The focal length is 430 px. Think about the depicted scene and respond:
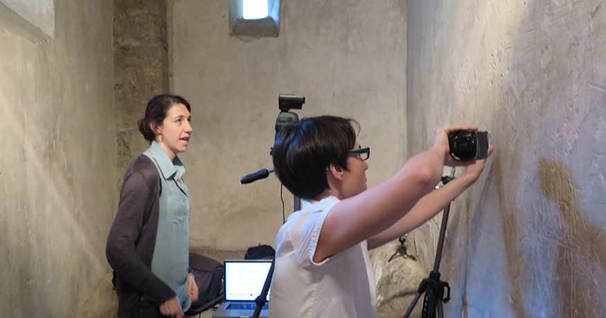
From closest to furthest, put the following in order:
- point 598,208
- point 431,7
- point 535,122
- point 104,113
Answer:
point 598,208
point 535,122
point 431,7
point 104,113

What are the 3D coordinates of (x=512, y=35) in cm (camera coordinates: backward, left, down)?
(-119, -58, -34)

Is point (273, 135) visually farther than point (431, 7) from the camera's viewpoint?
Yes

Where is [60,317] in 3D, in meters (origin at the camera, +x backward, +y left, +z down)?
(-2.32, 1.31, 0.86)

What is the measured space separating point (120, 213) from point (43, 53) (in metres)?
1.28

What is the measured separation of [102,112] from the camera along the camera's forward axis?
3.02 metres

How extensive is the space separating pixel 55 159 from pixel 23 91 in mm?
444

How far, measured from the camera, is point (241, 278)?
246cm

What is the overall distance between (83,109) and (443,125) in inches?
85.4

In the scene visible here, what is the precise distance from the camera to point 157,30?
3332 mm

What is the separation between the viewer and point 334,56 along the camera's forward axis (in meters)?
3.46

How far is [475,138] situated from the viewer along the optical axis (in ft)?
3.34

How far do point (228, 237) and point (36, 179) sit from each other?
168 cm

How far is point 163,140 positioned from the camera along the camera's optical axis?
1.76m

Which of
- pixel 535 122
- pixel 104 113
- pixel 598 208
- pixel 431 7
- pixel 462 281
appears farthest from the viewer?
pixel 104 113

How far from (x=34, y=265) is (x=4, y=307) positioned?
0.29 meters

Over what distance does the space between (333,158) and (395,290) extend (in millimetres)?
1793

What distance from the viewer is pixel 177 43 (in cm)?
355

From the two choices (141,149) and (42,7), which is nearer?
(42,7)

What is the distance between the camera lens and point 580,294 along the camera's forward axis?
0.86 m

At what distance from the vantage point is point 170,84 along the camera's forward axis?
3543 millimetres

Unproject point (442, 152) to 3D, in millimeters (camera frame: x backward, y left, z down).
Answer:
(-905, -294, -13)

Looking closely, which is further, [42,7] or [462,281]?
[42,7]
